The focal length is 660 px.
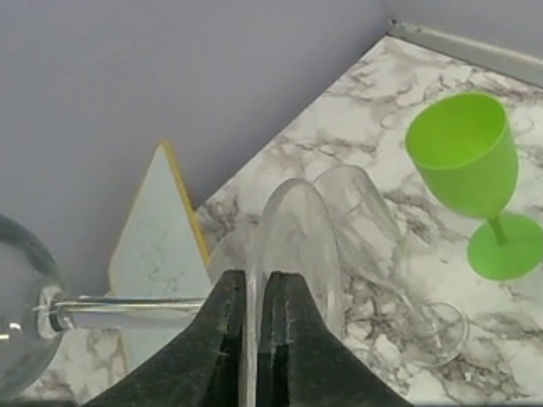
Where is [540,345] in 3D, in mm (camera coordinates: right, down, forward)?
(226, 120, 548)

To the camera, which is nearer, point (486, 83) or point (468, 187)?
point (468, 187)

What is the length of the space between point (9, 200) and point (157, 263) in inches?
9.11

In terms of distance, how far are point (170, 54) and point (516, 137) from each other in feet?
1.429

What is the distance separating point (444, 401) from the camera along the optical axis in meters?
0.560

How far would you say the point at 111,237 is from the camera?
2.990 feet

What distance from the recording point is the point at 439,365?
1.913ft

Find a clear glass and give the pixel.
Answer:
[399,283]

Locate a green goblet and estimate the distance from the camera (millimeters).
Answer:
(474, 174), 501 millimeters

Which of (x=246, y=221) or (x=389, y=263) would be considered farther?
(x=246, y=221)

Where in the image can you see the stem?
(120, 313)

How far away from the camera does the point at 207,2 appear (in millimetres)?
847

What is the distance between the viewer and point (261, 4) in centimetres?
88.4

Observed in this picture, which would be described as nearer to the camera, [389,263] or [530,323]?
[530,323]

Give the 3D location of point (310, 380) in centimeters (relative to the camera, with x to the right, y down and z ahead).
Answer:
(0.5, 2.3, 8.5)

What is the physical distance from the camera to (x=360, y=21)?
0.972 m

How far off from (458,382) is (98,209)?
1.722 ft

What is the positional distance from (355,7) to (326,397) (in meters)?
0.940

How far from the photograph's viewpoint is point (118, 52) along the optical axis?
0.816 meters

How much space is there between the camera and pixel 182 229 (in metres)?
0.679
